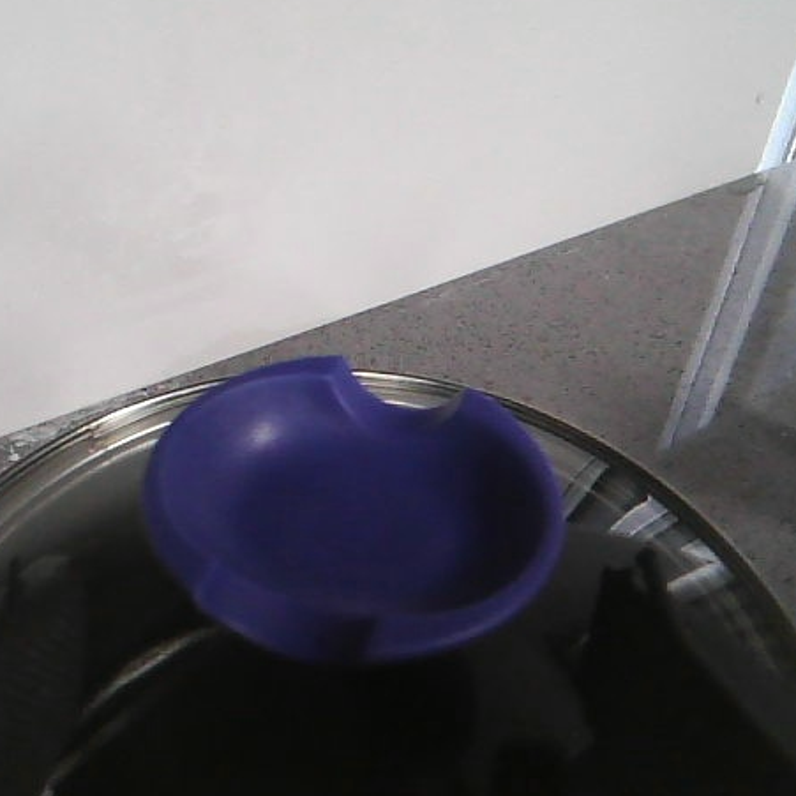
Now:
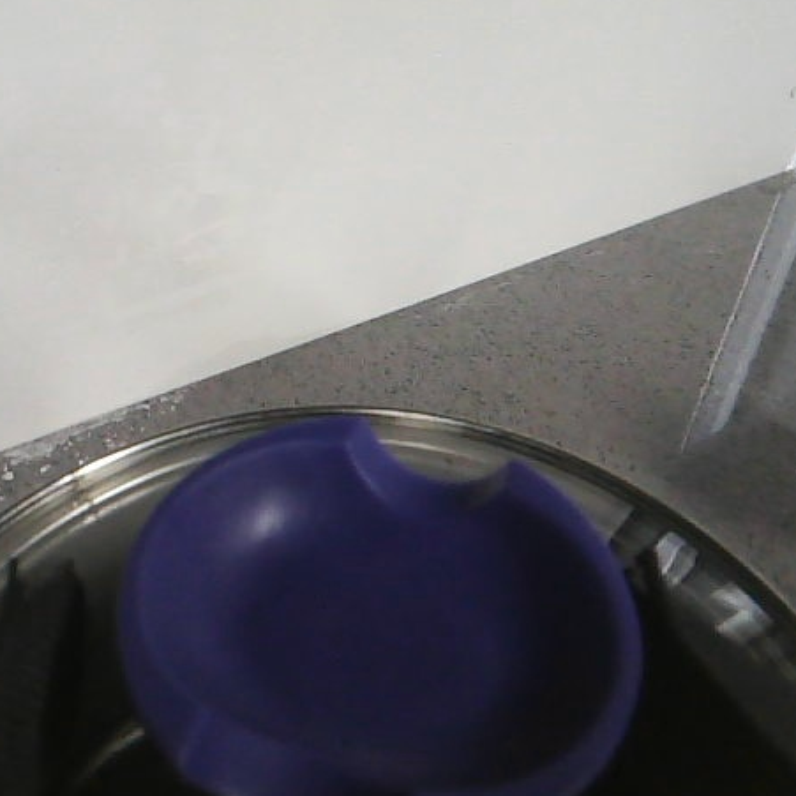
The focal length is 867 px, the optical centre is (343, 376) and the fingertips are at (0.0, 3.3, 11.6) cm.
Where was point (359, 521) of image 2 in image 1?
[338, 438]
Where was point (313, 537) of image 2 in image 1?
[300, 449]
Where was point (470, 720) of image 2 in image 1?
[425, 580]
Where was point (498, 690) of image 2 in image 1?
[449, 559]
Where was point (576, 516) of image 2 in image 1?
[520, 431]
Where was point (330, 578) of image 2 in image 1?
[313, 480]
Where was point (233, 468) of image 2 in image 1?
[233, 395]
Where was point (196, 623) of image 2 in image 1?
[203, 508]
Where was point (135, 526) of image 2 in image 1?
[144, 464]
